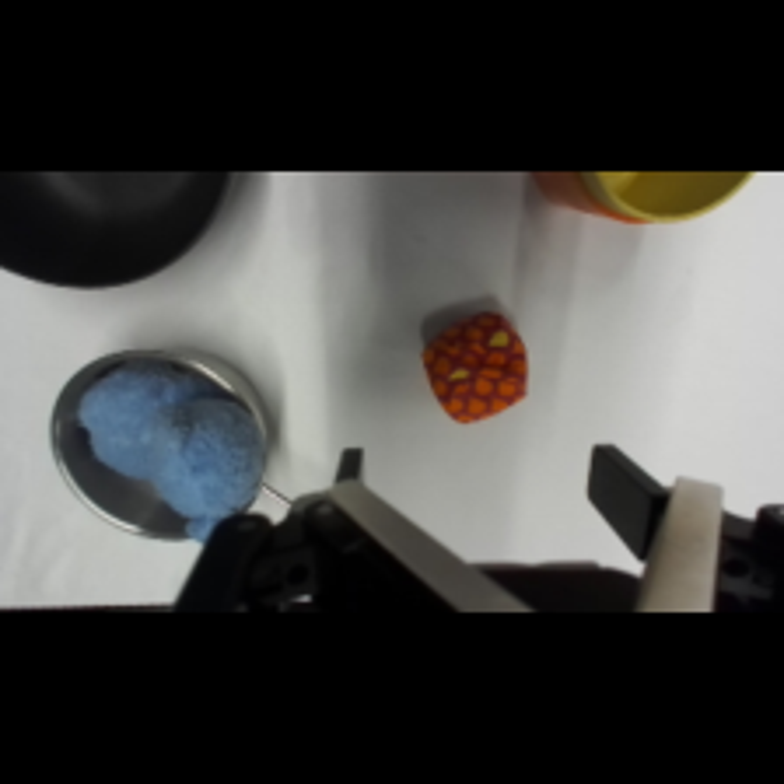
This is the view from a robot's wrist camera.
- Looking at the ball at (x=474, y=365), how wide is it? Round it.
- roughly 6 cm
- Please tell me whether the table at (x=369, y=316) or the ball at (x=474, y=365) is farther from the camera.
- The table.
